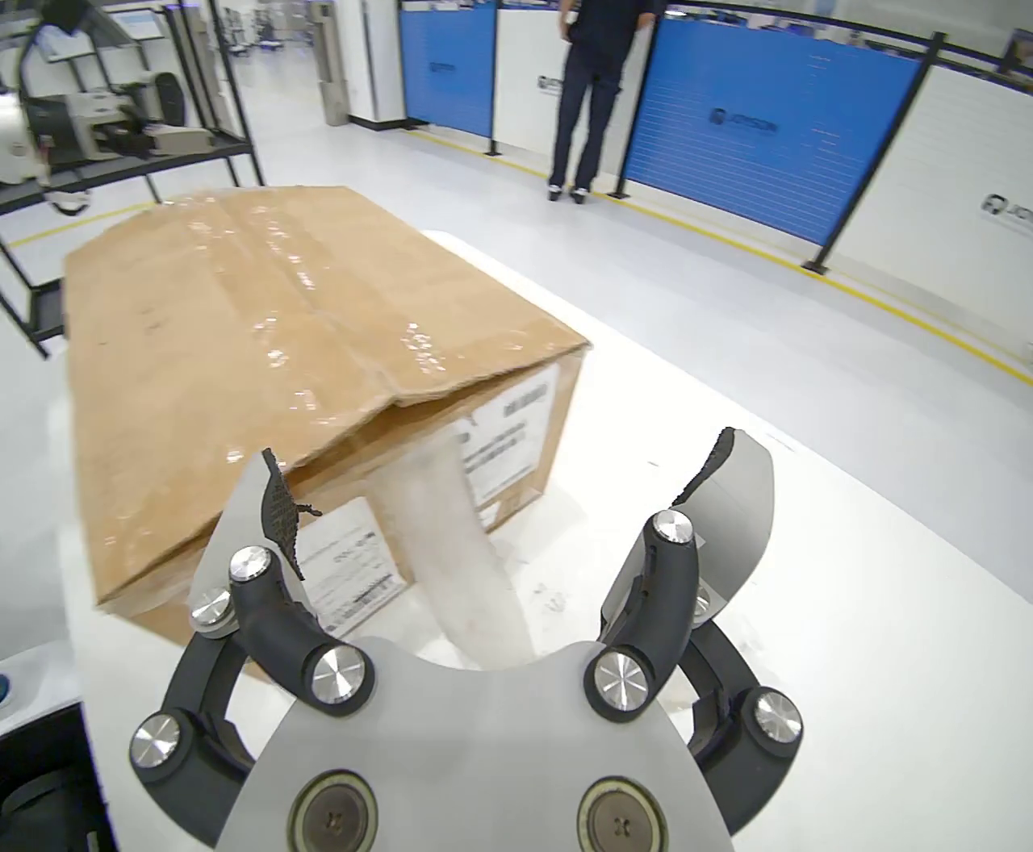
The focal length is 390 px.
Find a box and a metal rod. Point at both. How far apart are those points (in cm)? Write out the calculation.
Box: at (295, 320), depth ≈ 20.3 cm
Metal rod: at (816, 265), depth ≈ 200.4 cm
Gap in the image plane ≈ 213.1 cm
Depth gap = 200.4 - 20.3 = 180.1 cm
Total distance = √(gap in the image plane² + depth gap²) = √(213.1² + 180.1²) = 279.0 cm
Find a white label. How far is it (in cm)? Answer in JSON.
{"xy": [345, 563], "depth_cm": 19.8}
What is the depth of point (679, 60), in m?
2.040
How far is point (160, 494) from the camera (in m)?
0.145
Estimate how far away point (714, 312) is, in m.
1.696
